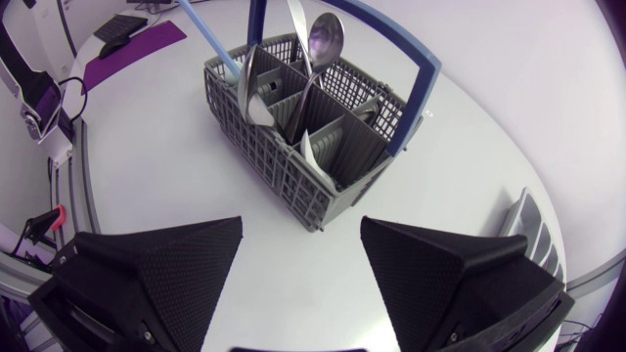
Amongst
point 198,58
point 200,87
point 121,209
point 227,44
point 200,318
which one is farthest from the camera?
point 227,44

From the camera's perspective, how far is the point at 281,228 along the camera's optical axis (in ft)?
0.838

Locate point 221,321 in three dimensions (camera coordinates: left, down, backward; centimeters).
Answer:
(9.0, 17.0, -18.5)

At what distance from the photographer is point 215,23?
54.5 cm

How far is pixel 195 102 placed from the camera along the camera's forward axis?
35.1cm

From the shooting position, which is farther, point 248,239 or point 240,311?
point 248,239

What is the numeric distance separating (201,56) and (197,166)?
31.0 centimetres

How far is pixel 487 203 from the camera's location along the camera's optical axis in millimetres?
311

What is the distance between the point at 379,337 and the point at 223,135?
1.141 ft

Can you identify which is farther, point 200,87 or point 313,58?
point 200,87

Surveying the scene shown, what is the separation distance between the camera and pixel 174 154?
0.290 m

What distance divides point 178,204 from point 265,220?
0.383 ft

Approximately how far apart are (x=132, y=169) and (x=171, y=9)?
84.0 cm

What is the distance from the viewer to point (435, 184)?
31.9cm

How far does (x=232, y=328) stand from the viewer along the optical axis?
18.3 cm

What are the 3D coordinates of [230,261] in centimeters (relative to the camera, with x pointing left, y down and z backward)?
(3.3, 4.4, -9.0)

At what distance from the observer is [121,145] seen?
0.284 m
